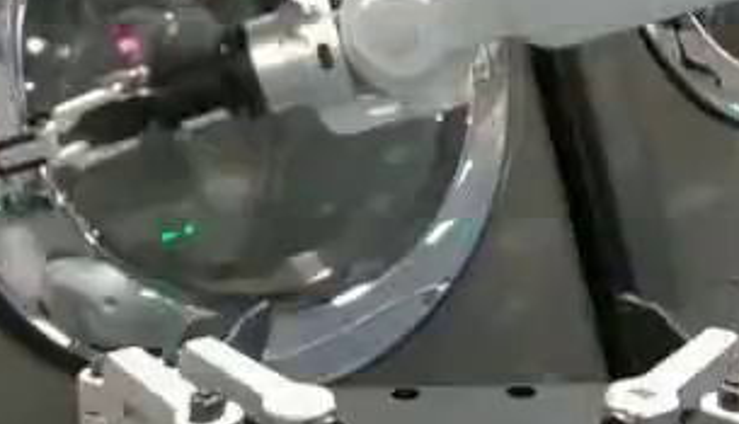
**Question:** Report the point-to-point distance between point (582, 185) and point (524, 88).
[A] 6 inches [B] 8 inches
**Answer:** [A]

**Question:** Answer this for the image: point (534, 10) closer to the camera than point (524, 88)?
[A] Yes [B] No
**Answer:** [A]

**Question:** what is distance of point (289, 221) to the camera
[A] 7 inches [B] 3 inches [C] 14 inches [D] 29 inches
**Answer:** [D]

**Question:** Point (582, 185) or point (49, 54): which one is nearer the camera?
[A] point (49, 54) [B] point (582, 185)
**Answer:** [A]

**Question:** Depth reading at point (338, 78)?
[A] 19 inches [B] 35 inches
**Answer:** [A]

